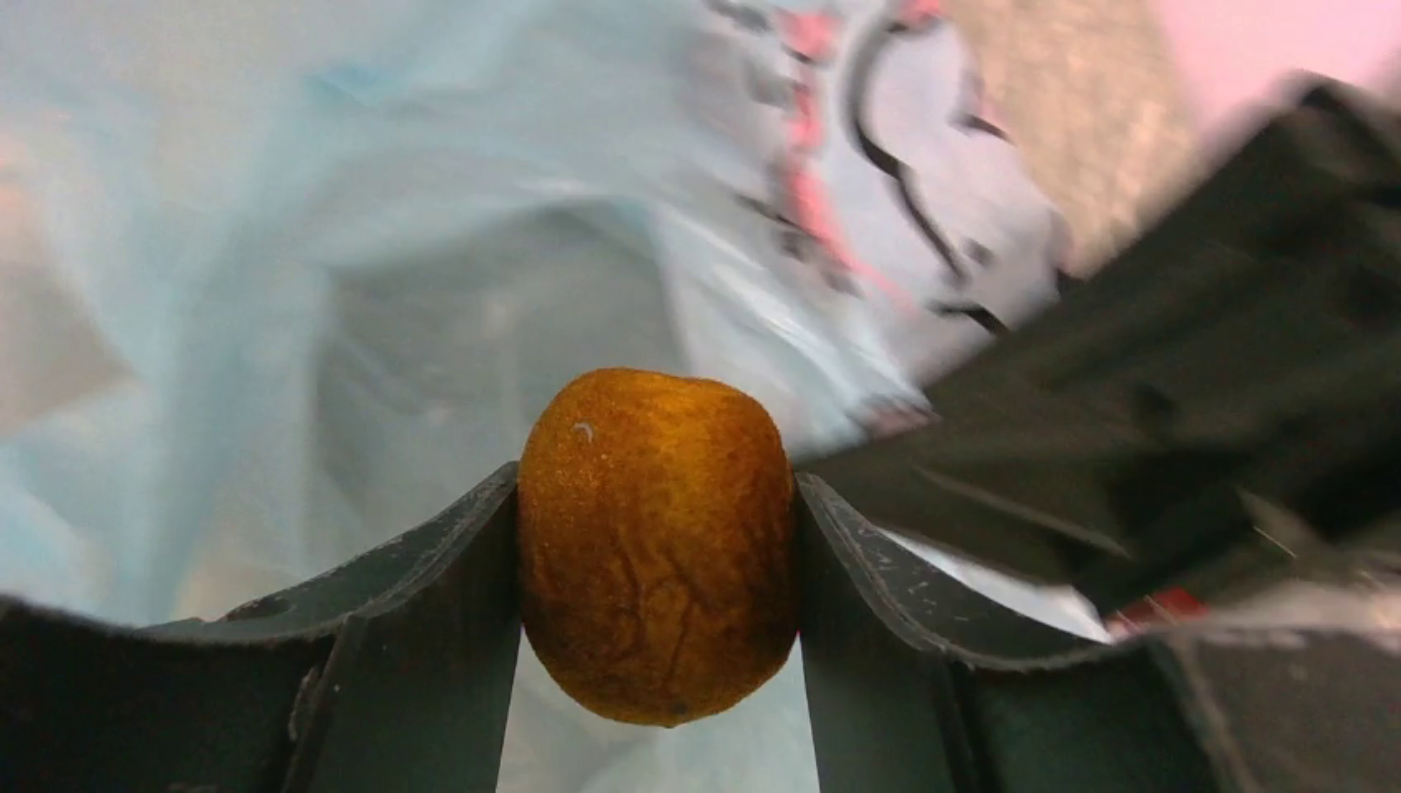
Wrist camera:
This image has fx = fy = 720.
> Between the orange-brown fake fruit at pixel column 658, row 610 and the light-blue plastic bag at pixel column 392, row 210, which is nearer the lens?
The orange-brown fake fruit.
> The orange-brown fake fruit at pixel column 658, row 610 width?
About 4.6 centimetres, judging by the image.
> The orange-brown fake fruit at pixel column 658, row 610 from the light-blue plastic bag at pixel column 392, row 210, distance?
About 16.6 centimetres.
